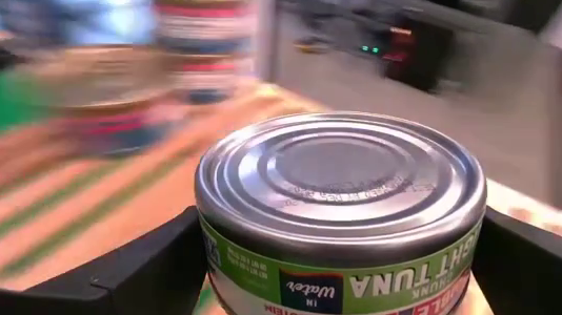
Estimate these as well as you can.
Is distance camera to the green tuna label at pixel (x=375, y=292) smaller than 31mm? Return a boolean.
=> False
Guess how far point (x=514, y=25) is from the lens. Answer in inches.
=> 99.8in.
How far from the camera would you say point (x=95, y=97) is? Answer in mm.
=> 210mm.
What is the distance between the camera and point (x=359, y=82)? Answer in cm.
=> 265.4cm.
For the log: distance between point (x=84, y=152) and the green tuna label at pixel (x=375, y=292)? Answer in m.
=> 0.212m.
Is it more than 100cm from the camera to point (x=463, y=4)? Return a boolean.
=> True
